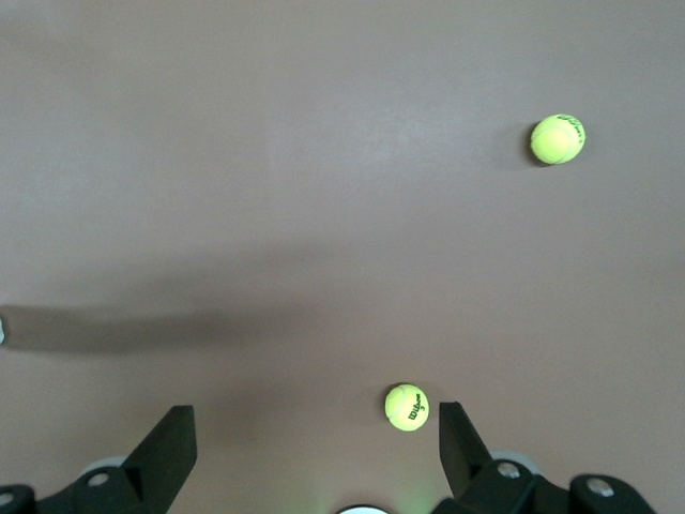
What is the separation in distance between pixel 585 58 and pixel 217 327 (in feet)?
2.230

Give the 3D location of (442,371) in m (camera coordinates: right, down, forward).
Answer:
(0.159, 0.183, 0.675)

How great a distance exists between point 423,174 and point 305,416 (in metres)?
0.435

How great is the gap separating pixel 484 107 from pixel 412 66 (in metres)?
0.119

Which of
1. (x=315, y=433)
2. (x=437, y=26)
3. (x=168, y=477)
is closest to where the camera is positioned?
(x=168, y=477)

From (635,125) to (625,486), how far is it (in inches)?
26.35

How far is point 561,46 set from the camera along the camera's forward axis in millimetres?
583

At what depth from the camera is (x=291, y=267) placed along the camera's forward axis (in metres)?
0.643

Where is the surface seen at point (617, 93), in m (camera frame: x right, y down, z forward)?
(0.395, -0.239, 0.595)

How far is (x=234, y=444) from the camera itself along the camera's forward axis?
699 mm

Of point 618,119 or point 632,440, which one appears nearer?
point 618,119

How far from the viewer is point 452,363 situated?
67.2cm

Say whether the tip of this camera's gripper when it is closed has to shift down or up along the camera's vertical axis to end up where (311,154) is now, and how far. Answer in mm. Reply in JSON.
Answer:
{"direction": "up", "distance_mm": 213}

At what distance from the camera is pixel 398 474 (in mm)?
711

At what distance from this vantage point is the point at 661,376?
677mm

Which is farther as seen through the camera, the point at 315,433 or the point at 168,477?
the point at 315,433

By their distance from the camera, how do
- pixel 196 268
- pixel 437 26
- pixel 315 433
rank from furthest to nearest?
pixel 315 433
pixel 196 268
pixel 437 26

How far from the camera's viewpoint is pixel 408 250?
638 mm

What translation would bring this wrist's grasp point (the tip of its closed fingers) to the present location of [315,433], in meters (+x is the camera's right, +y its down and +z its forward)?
(-0.039, 0.234, 0.531)

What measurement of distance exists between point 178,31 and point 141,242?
1.019ft

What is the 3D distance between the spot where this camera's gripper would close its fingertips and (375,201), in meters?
0.486

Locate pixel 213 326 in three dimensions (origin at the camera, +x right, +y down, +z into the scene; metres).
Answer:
(-0.210, 0.108, 0.660)

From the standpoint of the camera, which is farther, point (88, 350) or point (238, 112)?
point (88, 350)

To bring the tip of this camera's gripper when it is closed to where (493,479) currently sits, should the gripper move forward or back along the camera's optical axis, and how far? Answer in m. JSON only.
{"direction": "back", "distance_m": 0.061}

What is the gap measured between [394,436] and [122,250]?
53.3 centimetres

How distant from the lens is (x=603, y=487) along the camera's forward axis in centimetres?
9.6

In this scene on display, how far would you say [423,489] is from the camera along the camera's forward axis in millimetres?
717
